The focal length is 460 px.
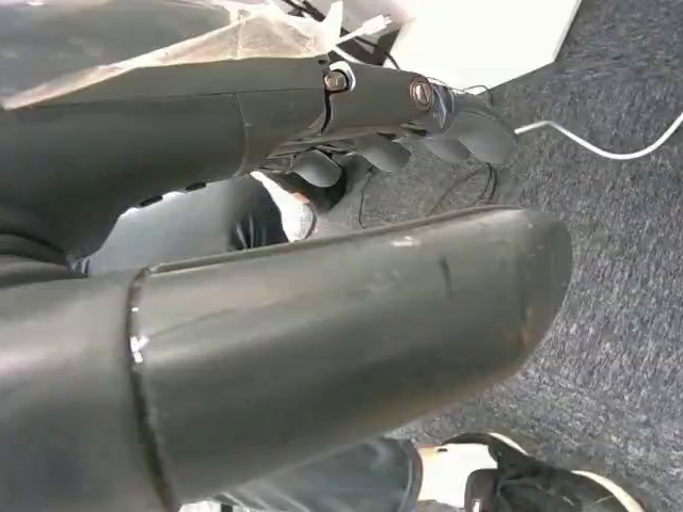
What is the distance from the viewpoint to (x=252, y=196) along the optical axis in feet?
2.400

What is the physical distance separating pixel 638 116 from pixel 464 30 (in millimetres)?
606

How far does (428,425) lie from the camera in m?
0.772

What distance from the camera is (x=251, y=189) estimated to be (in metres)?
0.735

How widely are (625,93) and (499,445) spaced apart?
58.9 centimetres

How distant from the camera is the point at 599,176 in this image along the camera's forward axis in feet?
2.256

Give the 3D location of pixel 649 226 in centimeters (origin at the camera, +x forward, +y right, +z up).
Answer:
(59.5, 43.0, 4.1)

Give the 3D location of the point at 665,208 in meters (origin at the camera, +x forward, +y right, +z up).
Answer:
(0.585, 0.448, 0.066)

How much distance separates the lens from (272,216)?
752mm

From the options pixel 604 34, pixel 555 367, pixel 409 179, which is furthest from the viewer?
pixel 409 179

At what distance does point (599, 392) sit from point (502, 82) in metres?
0.672

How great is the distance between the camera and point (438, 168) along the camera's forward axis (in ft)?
3.370

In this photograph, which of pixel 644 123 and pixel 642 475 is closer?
pixel 642 475

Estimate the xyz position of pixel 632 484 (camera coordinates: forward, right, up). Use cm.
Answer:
(49.7, 34.1, -27.0)

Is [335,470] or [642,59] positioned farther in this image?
[642,59]

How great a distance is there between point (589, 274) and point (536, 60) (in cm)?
49.1

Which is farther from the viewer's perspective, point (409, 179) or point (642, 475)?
point (409, 179)

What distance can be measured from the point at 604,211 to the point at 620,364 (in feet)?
0.775

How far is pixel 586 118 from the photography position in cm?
74.6

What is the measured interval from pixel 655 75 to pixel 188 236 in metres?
0.775

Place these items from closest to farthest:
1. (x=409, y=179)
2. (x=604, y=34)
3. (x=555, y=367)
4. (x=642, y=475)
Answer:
1. (x=642, y=475)
2. (x=555, y=367)
3. (x=604, y=34)
4. (x=409, y=179)

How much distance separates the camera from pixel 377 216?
3.764ft

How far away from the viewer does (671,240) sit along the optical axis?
22.19 inches
